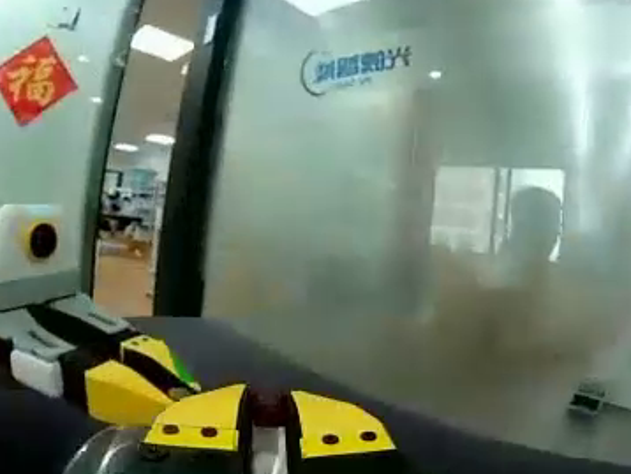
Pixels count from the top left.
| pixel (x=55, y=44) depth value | 51 inches |
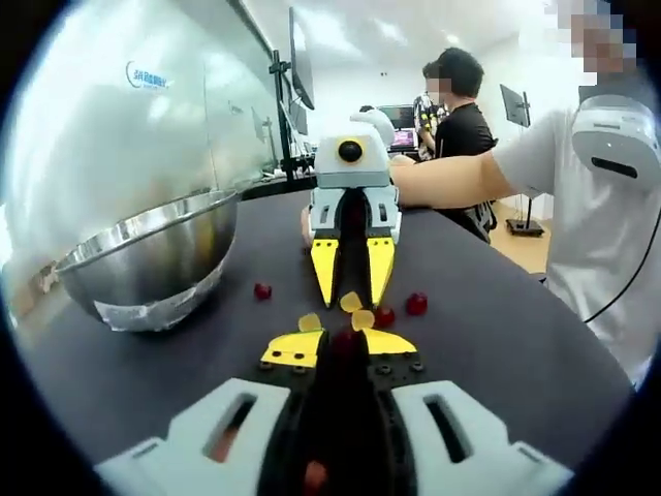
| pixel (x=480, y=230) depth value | 35 inches |
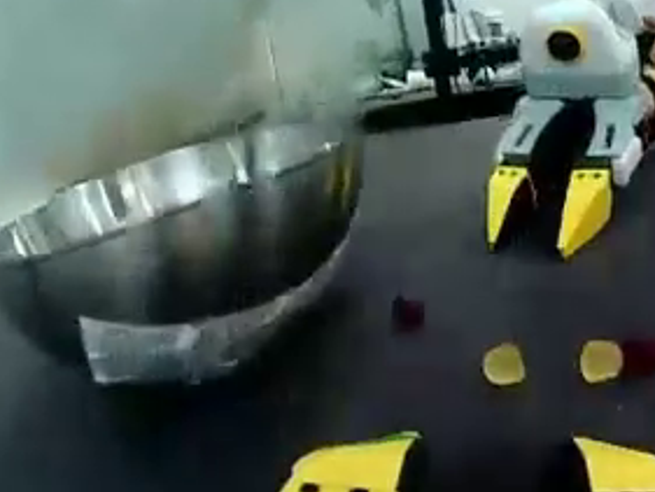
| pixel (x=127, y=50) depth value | 28 inches |
